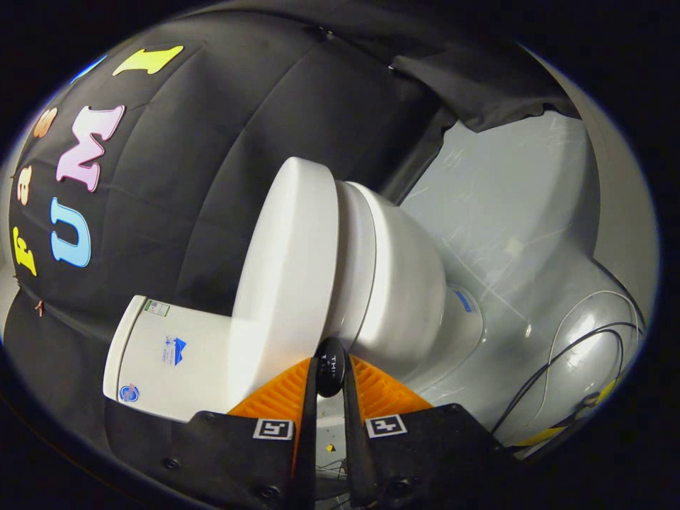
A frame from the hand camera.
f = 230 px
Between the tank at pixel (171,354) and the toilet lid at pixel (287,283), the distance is 41.6 cm.
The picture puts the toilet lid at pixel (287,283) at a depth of 14.3 cm.
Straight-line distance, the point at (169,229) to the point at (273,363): 69.8 cm.
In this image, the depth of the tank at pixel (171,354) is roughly 33.4 cm.
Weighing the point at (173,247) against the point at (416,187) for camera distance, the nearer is the point at (173,247).
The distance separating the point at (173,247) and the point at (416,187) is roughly 88.6 cm.
